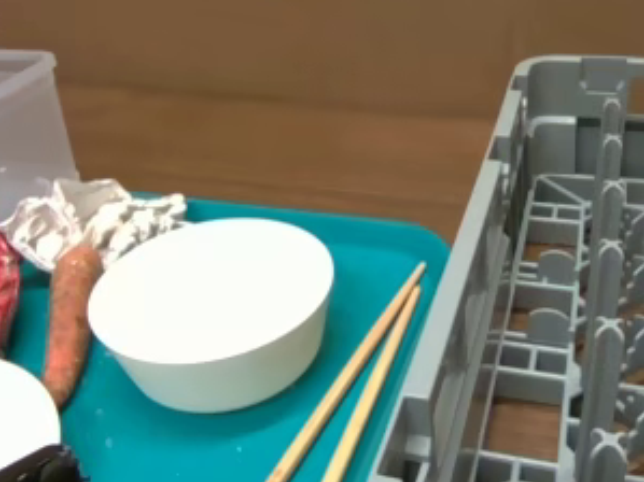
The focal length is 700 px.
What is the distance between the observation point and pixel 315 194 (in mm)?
533

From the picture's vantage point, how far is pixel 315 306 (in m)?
0.336

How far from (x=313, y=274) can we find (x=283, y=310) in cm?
2.8

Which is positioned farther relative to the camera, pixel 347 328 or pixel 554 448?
pixel 347 328

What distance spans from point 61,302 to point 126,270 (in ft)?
0.169

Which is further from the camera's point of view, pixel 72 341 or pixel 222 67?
pixel 222 67

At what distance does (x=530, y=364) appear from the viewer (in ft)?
1.070

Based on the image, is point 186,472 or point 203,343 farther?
point 203,343

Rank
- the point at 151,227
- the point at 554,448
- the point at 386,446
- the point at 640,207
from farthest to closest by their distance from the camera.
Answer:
1. the point at 151,227
2. the point at 640,207
3. the point at 554,448
4. the point at 386,446

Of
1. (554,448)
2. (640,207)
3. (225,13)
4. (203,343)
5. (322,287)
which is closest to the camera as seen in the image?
(554,448)

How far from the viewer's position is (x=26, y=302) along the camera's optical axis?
1.467ft

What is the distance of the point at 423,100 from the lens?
640mm

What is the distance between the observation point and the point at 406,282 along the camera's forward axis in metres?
0.410

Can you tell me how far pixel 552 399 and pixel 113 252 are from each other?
278 millimetres

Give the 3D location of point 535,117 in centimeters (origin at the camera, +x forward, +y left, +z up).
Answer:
(45.8, -14.4, 8.4)

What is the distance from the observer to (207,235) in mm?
406

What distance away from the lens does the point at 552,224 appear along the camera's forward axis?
42.9 centimetres

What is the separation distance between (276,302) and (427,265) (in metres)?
0.099

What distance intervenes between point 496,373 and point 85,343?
218 millimetres

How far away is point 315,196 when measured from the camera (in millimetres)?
529

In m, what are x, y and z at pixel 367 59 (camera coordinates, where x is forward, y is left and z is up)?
(0.645, -0.043, 0.168)

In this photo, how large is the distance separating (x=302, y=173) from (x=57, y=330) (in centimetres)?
23.9

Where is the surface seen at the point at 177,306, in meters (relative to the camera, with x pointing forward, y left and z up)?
(0.395, 0.077, -0.036)
